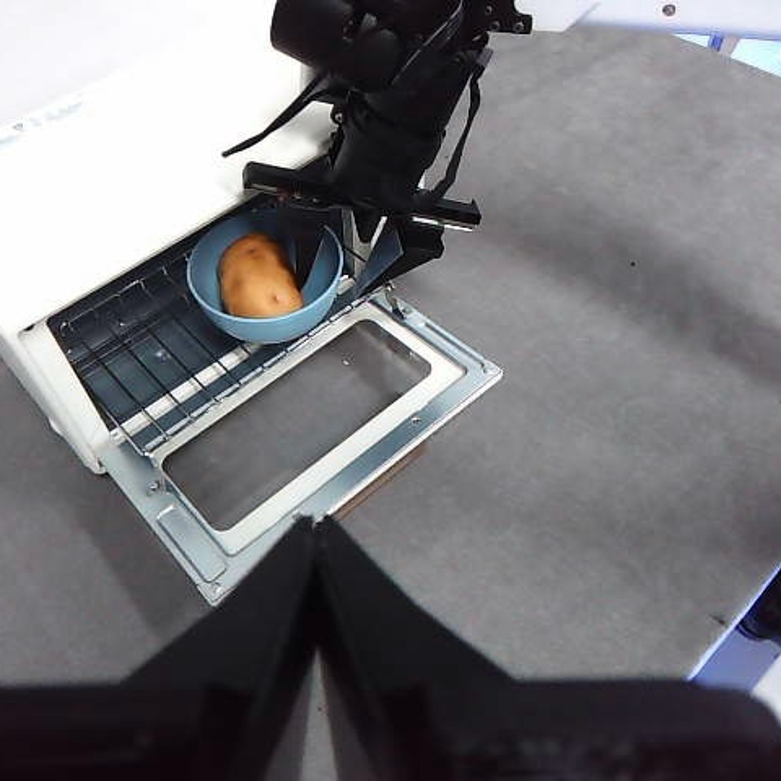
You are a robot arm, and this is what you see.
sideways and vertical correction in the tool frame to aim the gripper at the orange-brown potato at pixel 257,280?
You'd move 4.4 centimetres left and 4.5 centimetres down.
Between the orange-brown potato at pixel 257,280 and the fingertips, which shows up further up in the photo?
The orange-brown potato at pixel 257,280 is further up in the photo.
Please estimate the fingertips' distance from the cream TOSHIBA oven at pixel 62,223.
I'd put it at 43.7 centimetres.
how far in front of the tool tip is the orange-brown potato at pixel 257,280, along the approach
44.3 centimetres from the fingertips.
